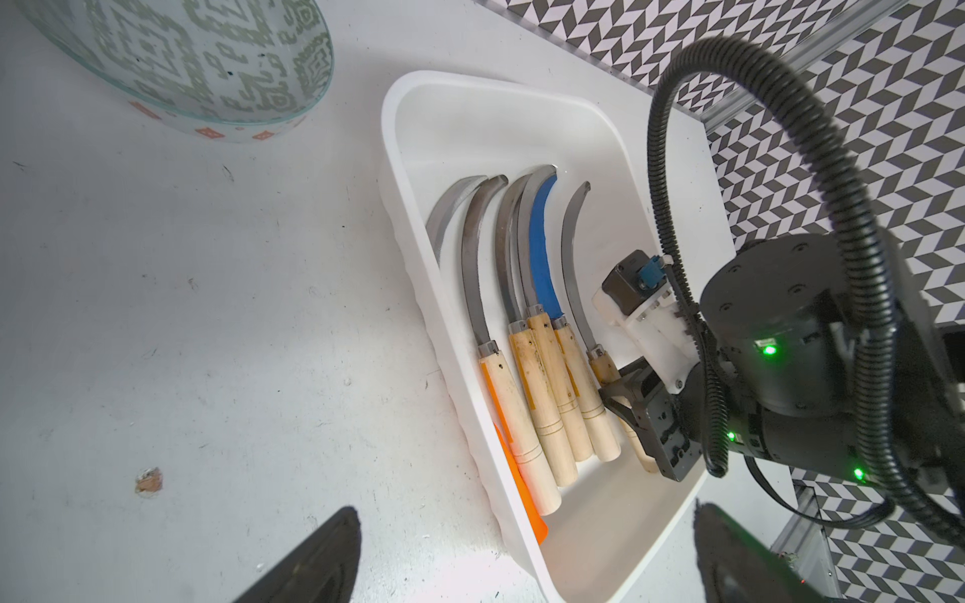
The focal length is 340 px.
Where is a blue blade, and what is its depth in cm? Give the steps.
Location: (538, 229)
Edges: (541, 185), (547, 313)
Size in the image = sqrt((547 - 541)**2 + (313 - 185)**2) = 128 px
True size ~ 12.9 cm
Depth = focal length * true size / size in the image = 340 * 12.9 / 128 = 34.3 cm
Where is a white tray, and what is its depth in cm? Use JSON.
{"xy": [460, 124], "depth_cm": 28.1}
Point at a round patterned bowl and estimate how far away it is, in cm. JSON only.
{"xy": [222, 68], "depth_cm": 20.4}
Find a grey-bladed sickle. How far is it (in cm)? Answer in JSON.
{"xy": [460, 191], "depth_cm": 30.6}
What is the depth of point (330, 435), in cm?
21.4
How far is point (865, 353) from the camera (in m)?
0.12
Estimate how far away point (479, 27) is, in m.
0.37
